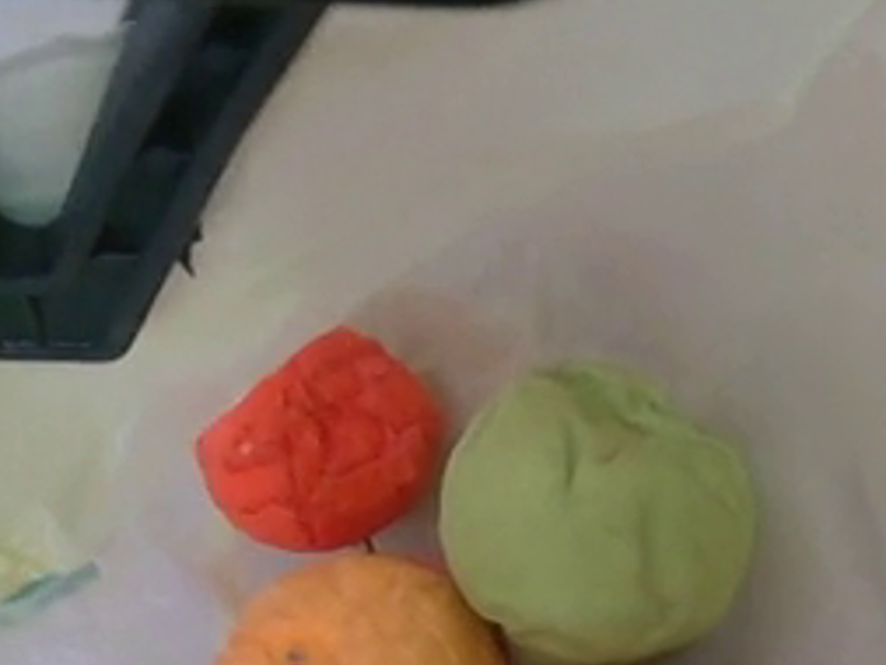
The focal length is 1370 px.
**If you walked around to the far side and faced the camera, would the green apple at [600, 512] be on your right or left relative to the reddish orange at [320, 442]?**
Left

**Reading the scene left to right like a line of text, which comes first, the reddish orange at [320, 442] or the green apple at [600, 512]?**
The reddish orange

